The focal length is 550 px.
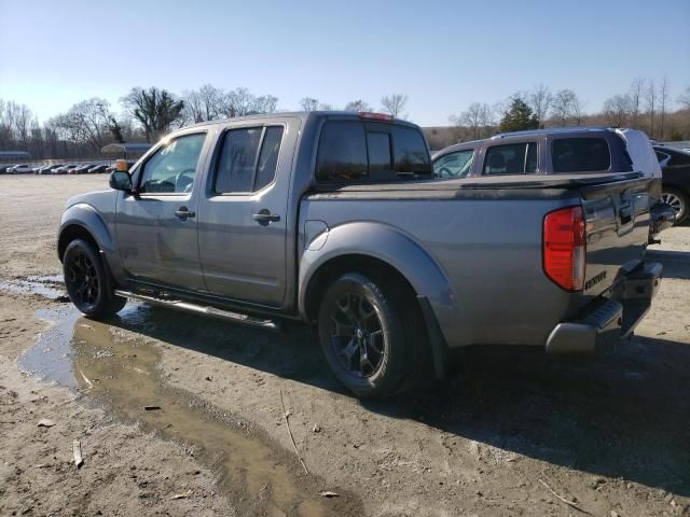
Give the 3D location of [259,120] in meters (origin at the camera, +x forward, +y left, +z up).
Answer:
(4.54, 0.71, 1.14)

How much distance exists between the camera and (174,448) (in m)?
3.34

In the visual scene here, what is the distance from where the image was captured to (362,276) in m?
3.73

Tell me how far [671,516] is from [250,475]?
2.09m

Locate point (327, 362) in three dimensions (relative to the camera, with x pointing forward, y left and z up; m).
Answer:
(4.21, 0.14, -0.79)

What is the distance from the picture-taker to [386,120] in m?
4.95

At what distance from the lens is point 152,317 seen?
625cm

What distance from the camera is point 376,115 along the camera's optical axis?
4.83m

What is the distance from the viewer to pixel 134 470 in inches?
123

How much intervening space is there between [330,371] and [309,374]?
0.56 feet

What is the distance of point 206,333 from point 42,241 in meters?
8.74

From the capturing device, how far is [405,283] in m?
3.65

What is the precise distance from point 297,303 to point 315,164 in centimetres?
106

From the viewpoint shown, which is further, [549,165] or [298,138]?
[549,165]

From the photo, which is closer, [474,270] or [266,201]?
[474,270]

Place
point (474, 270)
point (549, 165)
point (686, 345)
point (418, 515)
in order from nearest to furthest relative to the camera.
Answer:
1. point (418, 515)
2. point (474, 270)
3. point (686, 345)
4. point (549, 165)

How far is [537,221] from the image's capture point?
2.93 metres

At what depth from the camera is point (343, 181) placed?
14.3ft

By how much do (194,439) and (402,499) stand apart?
1395mm

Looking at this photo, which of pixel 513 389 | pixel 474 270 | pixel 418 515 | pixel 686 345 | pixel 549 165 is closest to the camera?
pixel 418 515

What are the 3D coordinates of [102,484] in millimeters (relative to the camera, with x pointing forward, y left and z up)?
(2990, 1312, -1224)

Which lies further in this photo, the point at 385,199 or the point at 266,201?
the point at 266,201

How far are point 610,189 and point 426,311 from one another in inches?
51.2
